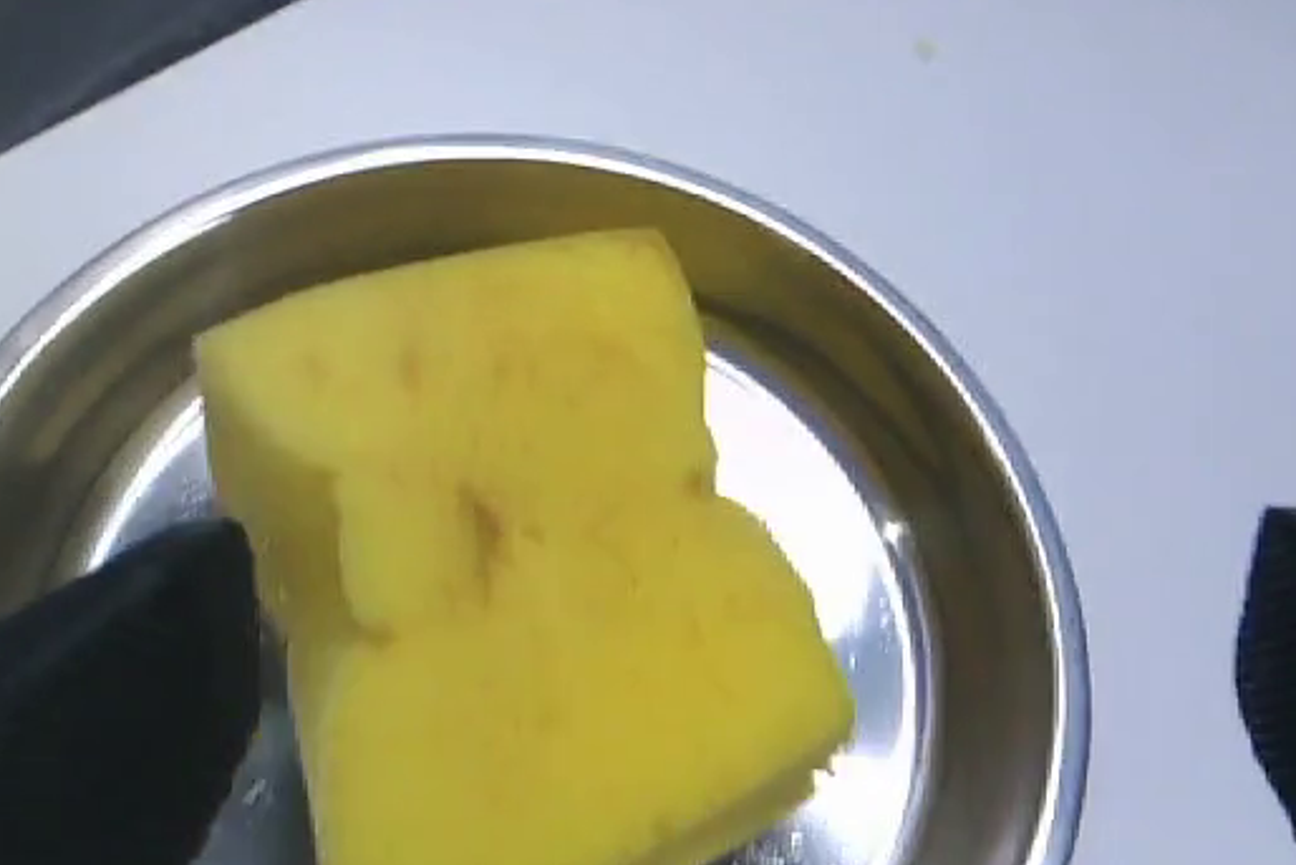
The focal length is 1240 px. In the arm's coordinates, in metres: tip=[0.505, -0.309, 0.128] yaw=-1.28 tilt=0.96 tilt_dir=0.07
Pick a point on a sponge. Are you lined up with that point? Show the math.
Sponge: at (523, 578)
Where the gripper would land if it went straight down: (563, 843)
Error right in the image ~ -0.011 m
Error up in the image ~ 0.044 m
Image right, in the arm's axes = (cos(yaw), sin(yaw)) = (cos(-1.28), sin(-1.28)) = (0.287, -0.958)
Image up, in the arm's axes = (-sin(yaw), cos(yaw)) = (0.958, 0.287)
Move = error right * image right + error up * image up = -0.011 * (0.287, -0.958) + 0.044 * (0.958, 0.287) = (0.039, 0.023) m
New position = tip + move = (0.505, -0.309) + (0.039, 0.023) = (0.544, -0.286) m
Length of the move = sqrt(0.039**2 + 0.023**2) = 0.045 m
Lined up (within 0.02 m)? 0.045 >= 0.02, so no
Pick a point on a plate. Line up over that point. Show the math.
Plate: at (999, 503)
Where the gripper would land if it went straight down: (563, 843)
Error right in the image ~ 0.101 m
Error up in the image ~ 0.083 m
Image right, in the arm's axes = (cos(yaw), sin(yaw)) = (cos(-1.28), sin(-1.28)) = (0.287, -0.958)
Image up, in the arm's axes = (-sin(yaw), cos(yaw)) = (0.958, 0.287)
Move = error right * image right + error up * image up = 0.101 * (0.287, -0.958) + 0.083 * (0.958, 0.287) = (0.109, -0.073) m
New position = tip + move = (0.505, -0.309) + (0.109, -0.073) = (0.614, -0.382) m
Length of the move = sqrt(0.109**2 + (-0.073)**2) = 0.131 m
Lined up to begin with (within 0.02 m)? 0.131 >= 0.02, so no
